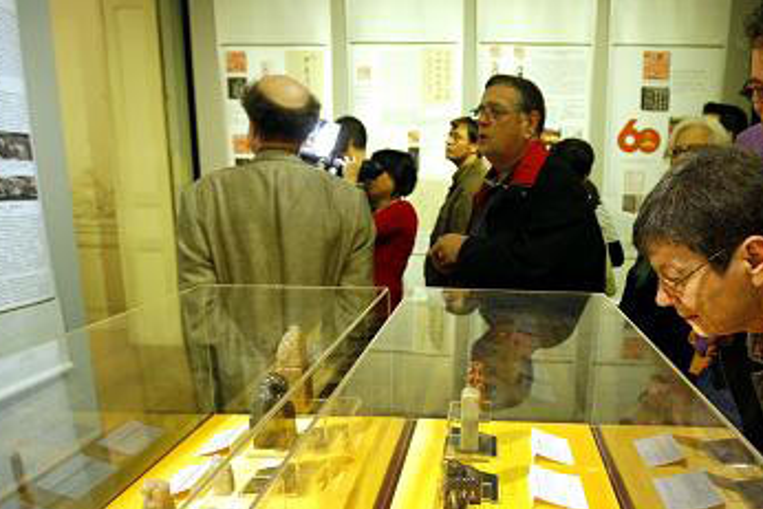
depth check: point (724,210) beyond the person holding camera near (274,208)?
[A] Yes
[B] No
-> [B]
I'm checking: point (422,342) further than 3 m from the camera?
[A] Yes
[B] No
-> [B]
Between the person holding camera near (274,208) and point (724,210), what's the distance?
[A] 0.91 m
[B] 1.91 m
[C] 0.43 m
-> [A]
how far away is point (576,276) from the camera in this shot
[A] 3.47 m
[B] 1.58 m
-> [B]
